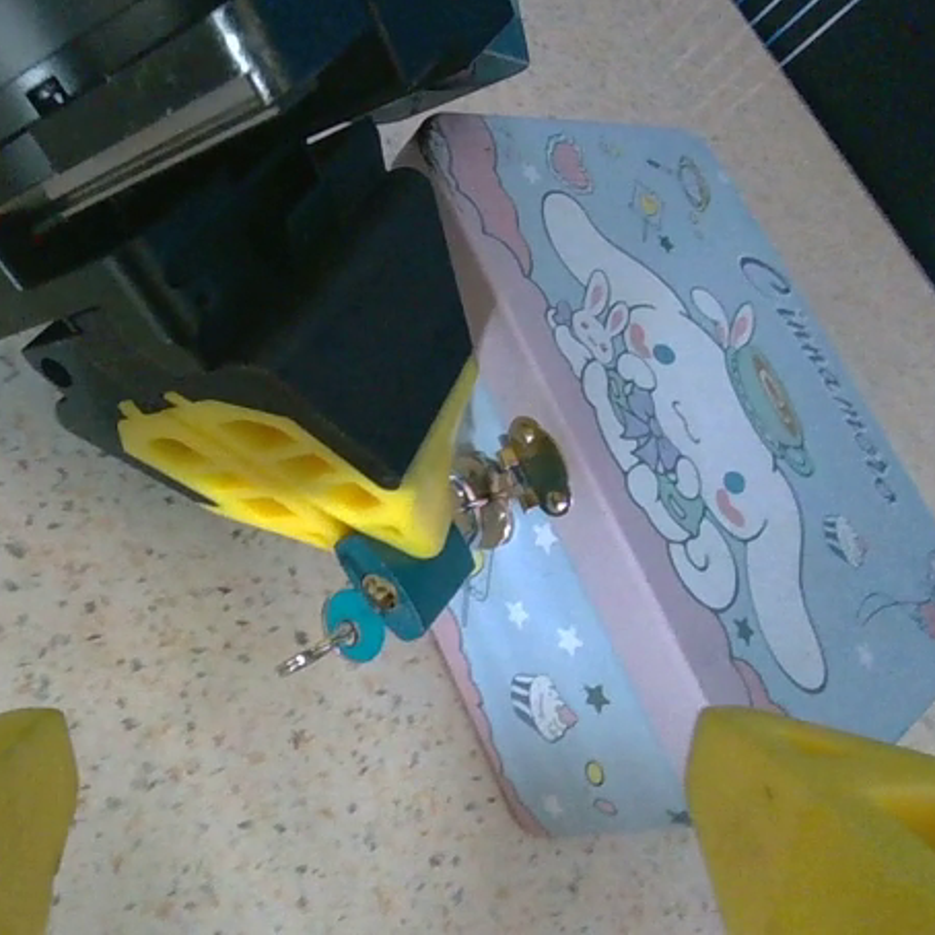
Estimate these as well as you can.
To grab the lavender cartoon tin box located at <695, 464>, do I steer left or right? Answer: right
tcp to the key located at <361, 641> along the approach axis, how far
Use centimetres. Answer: 5.2 centimetres
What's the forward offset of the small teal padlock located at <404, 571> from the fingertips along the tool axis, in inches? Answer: 2.4 inches
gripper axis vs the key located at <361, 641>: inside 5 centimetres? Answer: yep
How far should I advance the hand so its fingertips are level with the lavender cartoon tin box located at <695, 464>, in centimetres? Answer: 9.8 centimetres
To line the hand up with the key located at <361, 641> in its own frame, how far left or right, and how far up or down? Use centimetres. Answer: left by 0.3 centimetres and down by 2.7 centimetres
